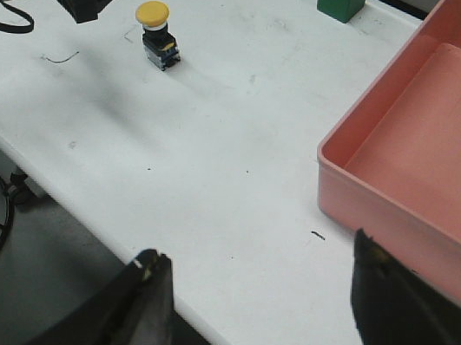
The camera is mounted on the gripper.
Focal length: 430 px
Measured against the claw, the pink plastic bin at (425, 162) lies right.
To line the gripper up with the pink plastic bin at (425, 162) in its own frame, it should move 18 centimetres right and 9 centimetres down.
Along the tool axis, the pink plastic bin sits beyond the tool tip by 33 centimetres.
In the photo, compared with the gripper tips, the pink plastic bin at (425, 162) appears higher.
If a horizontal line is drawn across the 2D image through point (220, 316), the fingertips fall above it.
